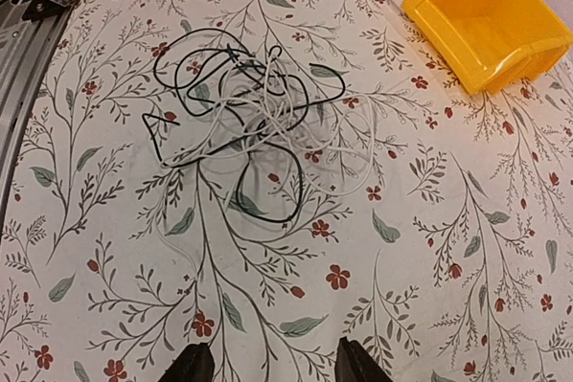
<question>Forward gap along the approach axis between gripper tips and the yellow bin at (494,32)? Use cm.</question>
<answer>30.2 centimetres</answer>
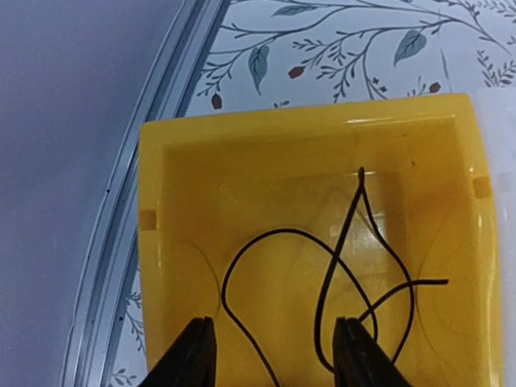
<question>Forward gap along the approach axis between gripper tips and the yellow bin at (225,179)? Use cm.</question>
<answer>6.4 centimetres</answer>
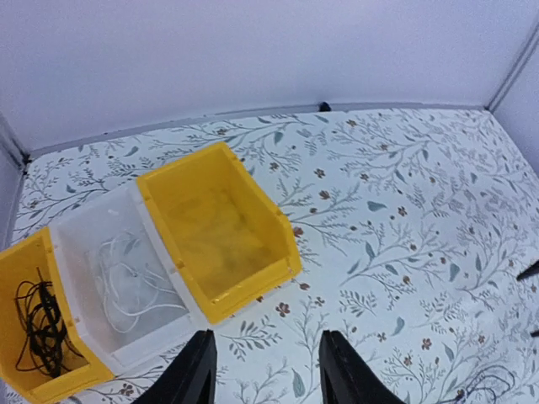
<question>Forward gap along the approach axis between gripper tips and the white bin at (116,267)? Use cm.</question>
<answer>19.2 centimetres</answer>
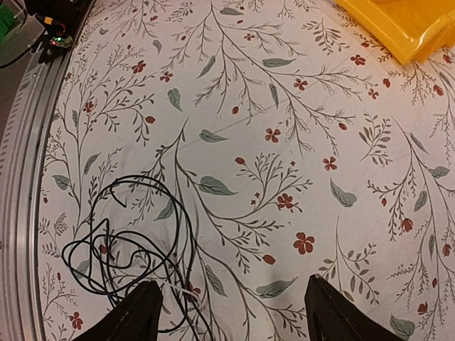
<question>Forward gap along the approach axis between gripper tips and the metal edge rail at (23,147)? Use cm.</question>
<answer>18.1 centimetres</answer>
